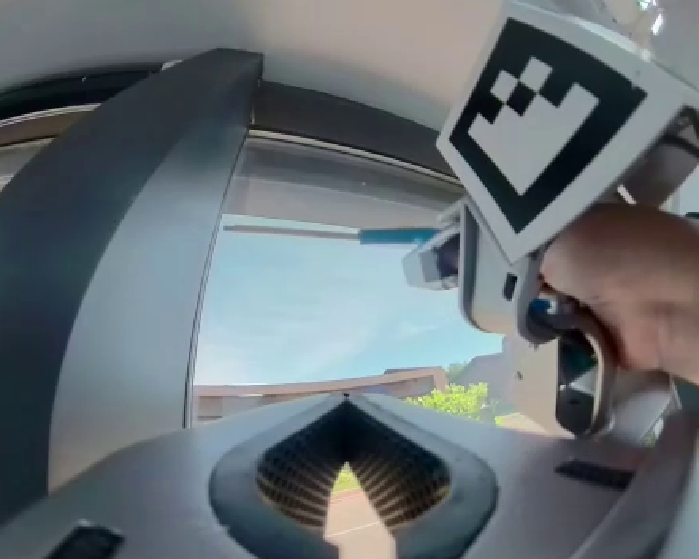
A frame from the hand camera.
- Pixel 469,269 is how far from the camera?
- 9.5 cm
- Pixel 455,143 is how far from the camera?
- 8.5 cm
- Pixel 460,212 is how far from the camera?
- 9.5 cm
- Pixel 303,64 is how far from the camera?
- 30.2 cm
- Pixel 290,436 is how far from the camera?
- 7.0 cm
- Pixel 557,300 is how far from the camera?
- 9.3 cm
